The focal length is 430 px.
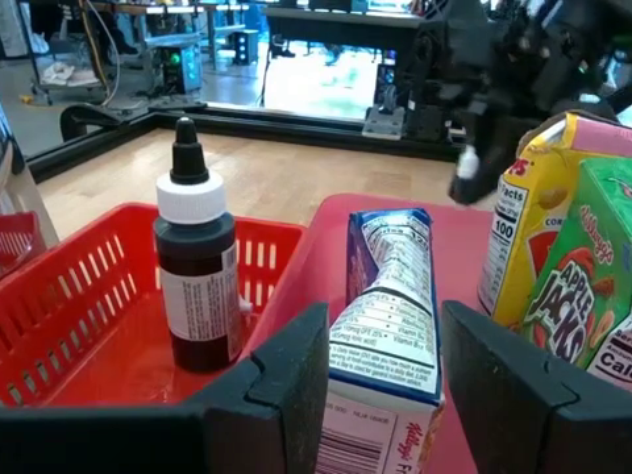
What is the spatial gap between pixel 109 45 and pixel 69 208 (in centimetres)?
417.9

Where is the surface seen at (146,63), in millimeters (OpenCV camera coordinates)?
(-1552, -1597, 4029)

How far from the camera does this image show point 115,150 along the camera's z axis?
0.506 meters

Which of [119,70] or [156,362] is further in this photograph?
[119,70]

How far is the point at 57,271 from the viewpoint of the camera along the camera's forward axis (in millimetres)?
205

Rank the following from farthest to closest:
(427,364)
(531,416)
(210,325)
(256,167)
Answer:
1. (256,167)
2. (210,325)
3. (427,364)
4. (531,416)

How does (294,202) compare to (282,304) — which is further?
(294,202)

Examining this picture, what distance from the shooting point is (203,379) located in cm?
20.9

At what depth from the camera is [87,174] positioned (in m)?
0.438

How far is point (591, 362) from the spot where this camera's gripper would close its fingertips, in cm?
6.3

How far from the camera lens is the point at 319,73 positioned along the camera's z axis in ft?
12.398

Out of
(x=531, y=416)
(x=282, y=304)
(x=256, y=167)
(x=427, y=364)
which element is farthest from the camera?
(x=256, y=167)

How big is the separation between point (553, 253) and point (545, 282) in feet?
0.041

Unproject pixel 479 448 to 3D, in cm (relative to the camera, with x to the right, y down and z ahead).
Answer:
(3.2, 4.1, 8.0)

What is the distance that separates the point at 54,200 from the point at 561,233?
39.3cm

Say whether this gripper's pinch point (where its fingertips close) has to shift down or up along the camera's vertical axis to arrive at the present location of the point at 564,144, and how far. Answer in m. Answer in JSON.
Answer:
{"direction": "up", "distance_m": 0.057}

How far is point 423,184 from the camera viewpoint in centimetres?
45.8

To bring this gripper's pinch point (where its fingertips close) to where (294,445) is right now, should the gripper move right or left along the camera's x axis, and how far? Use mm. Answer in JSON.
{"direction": "left", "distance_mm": 21}

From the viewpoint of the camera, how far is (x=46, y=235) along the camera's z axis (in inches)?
8.59

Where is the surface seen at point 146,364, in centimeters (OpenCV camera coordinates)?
(-8.5, 6.4, 22.0)

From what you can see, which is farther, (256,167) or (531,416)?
(256,167)

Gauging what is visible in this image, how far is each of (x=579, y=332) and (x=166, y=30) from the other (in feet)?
16.236

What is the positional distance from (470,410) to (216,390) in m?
0.052

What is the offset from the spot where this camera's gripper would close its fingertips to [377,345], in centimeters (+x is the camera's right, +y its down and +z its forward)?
(0.1, 1.3, 1.9)

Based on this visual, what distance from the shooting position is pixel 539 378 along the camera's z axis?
2.51 inches

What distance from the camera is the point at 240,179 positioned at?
1.460 feet

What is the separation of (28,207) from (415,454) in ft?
0.647
